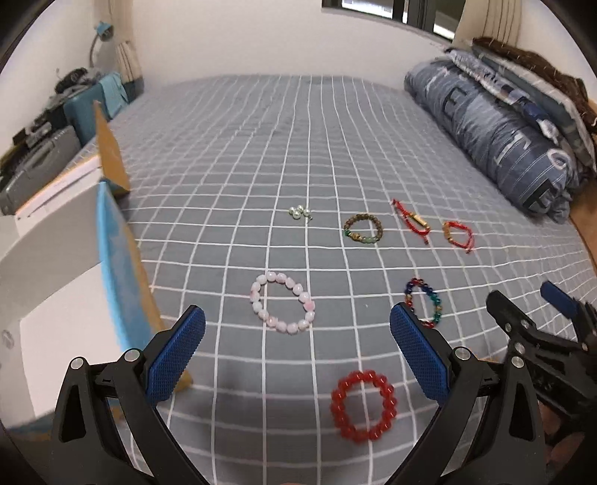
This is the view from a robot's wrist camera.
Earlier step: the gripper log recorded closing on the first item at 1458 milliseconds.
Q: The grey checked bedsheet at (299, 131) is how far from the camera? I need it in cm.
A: about 57.7 cm
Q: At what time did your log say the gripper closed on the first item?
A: The log recorded it at 1458 milliseconds.
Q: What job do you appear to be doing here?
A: I seem to be picking up bracelets from the bed, perhaps to put them in the open box.
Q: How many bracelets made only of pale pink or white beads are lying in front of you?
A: Just one
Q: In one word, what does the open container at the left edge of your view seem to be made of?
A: Cardboard
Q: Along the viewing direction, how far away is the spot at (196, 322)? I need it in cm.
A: about 9.7 cm
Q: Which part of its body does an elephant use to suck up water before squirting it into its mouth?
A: Its trunk
